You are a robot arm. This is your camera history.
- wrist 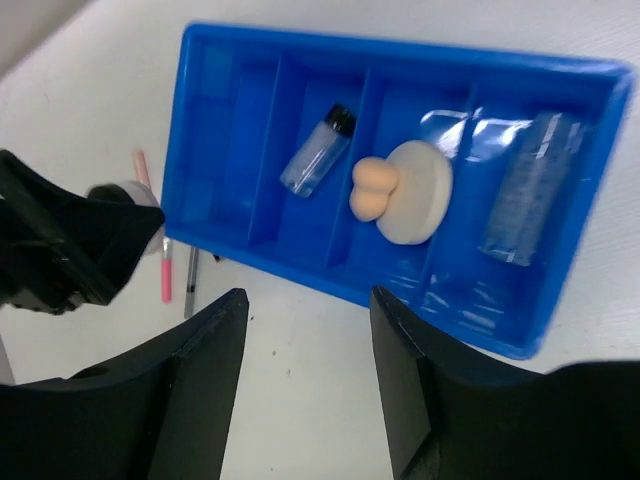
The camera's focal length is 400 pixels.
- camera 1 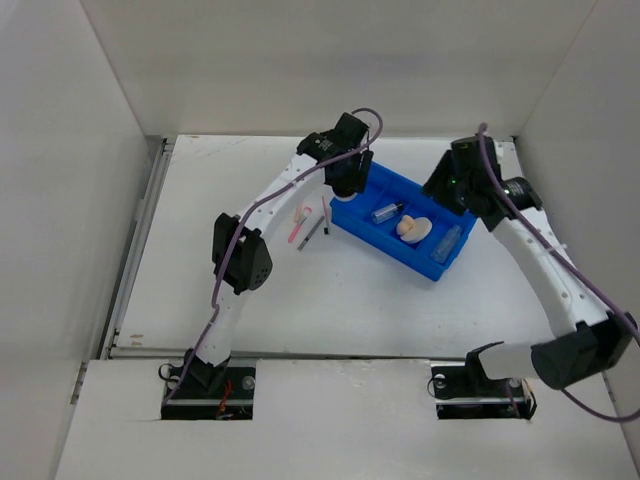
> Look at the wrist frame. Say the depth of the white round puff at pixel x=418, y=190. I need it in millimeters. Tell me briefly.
Looks like 314 mm.
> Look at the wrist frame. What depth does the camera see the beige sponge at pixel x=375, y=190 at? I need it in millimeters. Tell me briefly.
Close to 332 mm.
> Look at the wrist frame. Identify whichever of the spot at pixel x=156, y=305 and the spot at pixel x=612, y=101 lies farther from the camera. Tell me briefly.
The spot at pixel x=156, y=305.
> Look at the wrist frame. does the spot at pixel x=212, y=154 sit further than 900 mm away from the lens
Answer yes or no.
no
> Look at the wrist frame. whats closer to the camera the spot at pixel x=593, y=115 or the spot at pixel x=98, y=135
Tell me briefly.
The nearer one is the spot at pixel x=593, y=115.
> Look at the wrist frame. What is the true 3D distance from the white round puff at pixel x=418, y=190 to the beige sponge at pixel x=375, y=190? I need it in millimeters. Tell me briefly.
Somewhere around 37 mm.
